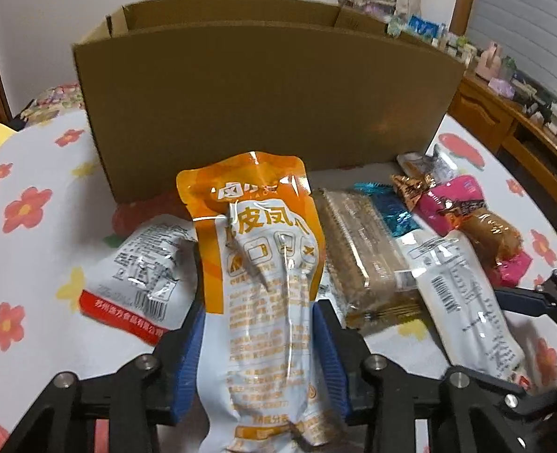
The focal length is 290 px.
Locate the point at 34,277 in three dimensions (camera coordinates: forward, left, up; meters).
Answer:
(0.138, 0.162, -0.033)

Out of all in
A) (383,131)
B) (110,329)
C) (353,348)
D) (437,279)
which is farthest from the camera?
(383,131)

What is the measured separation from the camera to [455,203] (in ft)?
0.686

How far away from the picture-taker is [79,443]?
42 millimetres

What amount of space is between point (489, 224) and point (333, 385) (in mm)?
196

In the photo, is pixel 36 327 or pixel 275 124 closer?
pixel 36 327

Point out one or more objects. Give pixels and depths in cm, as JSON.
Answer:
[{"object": "cardboard box", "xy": [266, 104], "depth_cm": 17.0}, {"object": "orange pouch", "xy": [266, 296], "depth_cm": 10.3}]

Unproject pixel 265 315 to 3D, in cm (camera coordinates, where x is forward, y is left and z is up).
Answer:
(9.9, 0.4, -3.2)

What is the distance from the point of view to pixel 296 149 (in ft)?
0.694

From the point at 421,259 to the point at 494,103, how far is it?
1.309 meters

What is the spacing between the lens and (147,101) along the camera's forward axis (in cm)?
13.8

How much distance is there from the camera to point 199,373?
90 mm

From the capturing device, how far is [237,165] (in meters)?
0.140

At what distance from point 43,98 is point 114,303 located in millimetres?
1256

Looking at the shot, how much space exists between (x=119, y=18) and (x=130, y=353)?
30.4 centimetres

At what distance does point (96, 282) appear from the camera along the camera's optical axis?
138 millimetres

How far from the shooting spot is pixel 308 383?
0.289 feet

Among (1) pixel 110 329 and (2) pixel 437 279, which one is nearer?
(1) pixel 110 329
